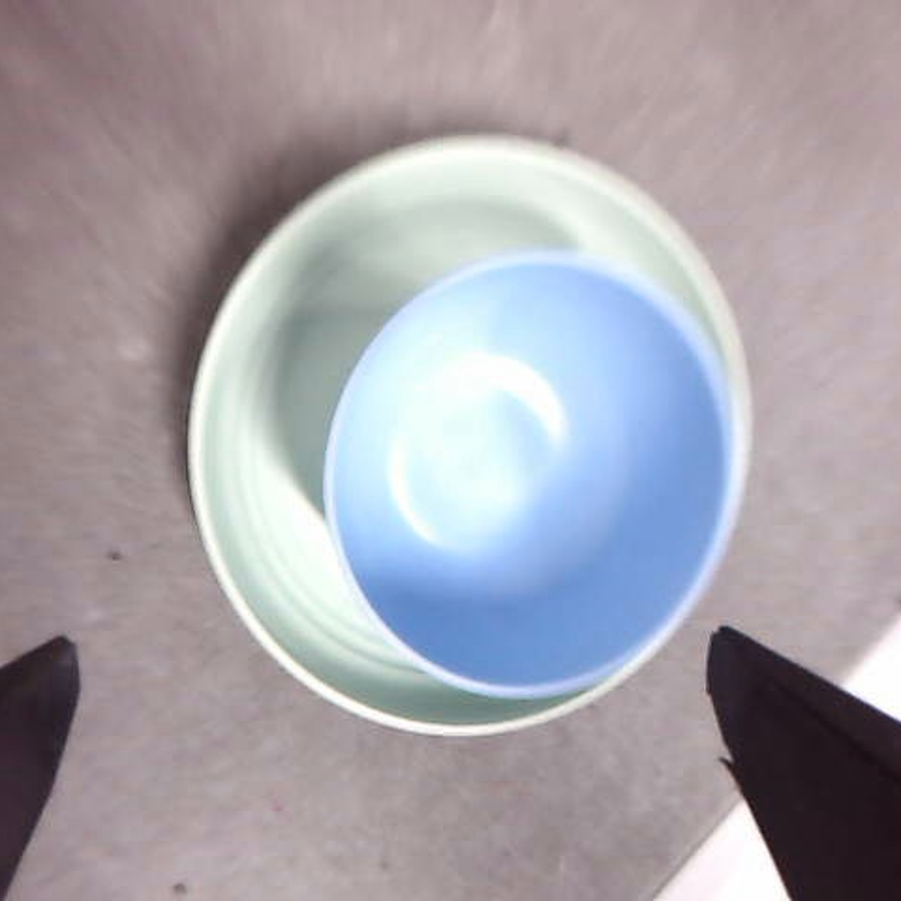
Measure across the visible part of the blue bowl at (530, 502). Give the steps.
True size ≈ 13.6 cm
Edges: (514, 258), (543, 694)
Size in pixels = √((543 - 514)² + (694 - 258)²) = 437 px
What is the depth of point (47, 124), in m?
0.272
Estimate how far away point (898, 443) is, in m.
0.367
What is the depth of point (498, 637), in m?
0.286
